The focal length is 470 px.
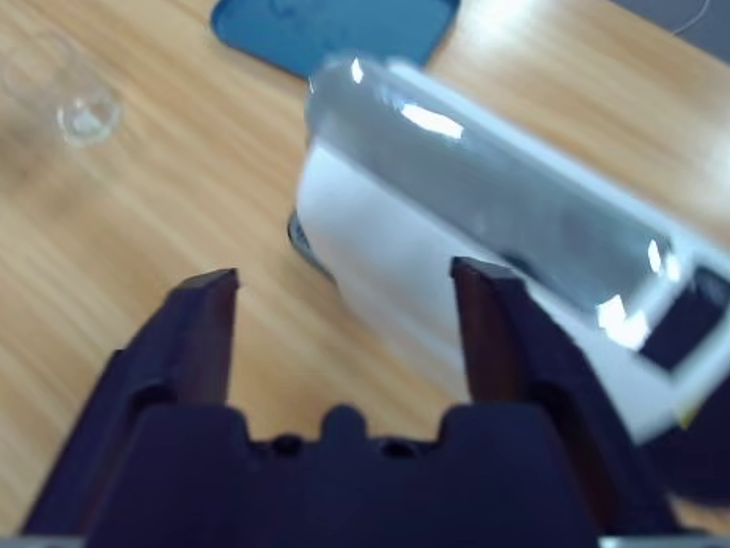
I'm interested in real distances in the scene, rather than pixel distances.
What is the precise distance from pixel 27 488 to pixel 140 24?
0.50m

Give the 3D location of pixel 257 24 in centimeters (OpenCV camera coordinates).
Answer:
(-11.9, -27.3, 52.0)

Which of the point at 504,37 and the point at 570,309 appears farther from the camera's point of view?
the point at 504,37

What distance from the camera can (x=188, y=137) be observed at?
483 millimetres

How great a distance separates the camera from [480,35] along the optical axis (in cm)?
50.3

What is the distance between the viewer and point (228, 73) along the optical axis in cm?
50.6

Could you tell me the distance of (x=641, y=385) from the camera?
182 millimetres

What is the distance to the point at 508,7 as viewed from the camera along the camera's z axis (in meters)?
0.51

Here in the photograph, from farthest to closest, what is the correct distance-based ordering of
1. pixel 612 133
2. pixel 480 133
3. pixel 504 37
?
pixel 504 37, pixel 612 133, pixel 480 133

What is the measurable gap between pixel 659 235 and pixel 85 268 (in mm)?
462

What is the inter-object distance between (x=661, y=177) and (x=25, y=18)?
28.29 inches

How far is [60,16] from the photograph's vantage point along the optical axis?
1.790 feet

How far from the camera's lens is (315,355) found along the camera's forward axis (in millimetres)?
405

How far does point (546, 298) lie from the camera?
0.19 metres

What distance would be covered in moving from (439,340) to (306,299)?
185 millimetres

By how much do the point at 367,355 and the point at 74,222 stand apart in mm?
323

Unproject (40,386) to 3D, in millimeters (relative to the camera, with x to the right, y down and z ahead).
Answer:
(-297, 103, 407)

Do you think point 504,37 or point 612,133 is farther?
point 504,37

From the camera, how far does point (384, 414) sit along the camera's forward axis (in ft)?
1.26

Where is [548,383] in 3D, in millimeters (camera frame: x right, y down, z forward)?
(29, 17, 75)

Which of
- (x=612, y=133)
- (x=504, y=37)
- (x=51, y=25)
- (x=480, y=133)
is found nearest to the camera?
(x=480, y=133)

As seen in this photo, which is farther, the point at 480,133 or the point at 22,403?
the point at 22,403

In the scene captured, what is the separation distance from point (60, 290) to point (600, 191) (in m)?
0.46
